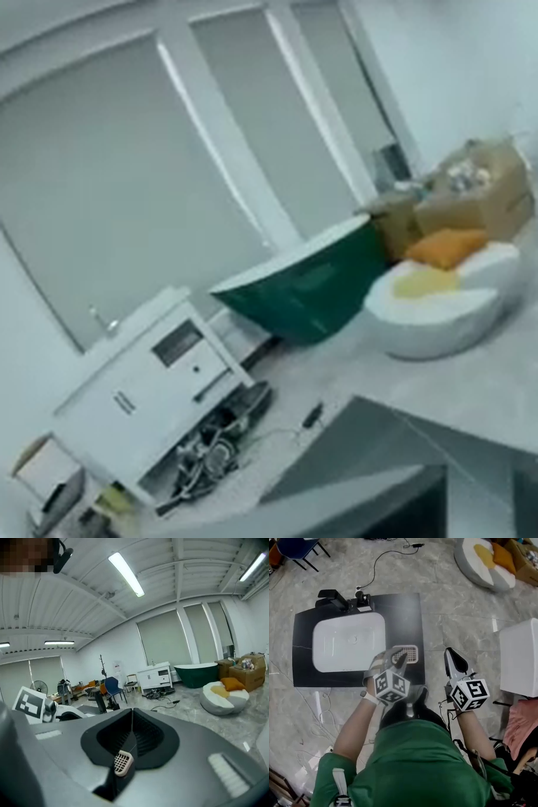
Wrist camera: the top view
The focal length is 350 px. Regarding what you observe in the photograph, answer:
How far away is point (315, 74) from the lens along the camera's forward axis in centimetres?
312.5

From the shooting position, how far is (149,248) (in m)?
2.743

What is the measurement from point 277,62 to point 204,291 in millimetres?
1992

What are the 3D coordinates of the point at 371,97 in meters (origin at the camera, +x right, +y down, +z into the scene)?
(0.911, -1.781, 3.488)

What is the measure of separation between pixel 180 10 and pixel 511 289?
122.10 inches

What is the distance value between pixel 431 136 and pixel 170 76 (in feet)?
8.413

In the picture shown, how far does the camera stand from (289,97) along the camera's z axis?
10.275 feet

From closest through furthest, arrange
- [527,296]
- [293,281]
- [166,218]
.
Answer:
1. [527,296]
2. [293,281]
3. [166,218]

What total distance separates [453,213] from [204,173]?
1860 mm

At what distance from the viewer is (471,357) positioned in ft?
4.442

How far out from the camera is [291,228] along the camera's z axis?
9.855 ft

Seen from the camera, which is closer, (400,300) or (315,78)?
(400,300)

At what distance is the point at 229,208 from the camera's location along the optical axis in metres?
2.965

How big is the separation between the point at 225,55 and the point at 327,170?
1.282 m

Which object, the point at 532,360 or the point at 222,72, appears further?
the point at 222,72

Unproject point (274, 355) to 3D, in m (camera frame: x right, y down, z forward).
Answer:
(0.022, 0.627, 2.740)

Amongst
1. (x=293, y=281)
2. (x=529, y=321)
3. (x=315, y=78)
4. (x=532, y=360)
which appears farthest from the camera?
(x=315, y=78)

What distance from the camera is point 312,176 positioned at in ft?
10.473

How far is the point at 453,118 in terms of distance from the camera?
3.719 metres

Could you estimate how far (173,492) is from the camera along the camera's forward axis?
72.89 inches

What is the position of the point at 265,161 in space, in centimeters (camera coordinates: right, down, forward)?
(-6.0, -85.9, 304.4)

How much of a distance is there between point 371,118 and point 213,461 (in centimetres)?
324.8

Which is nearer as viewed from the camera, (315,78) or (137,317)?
(137,317)
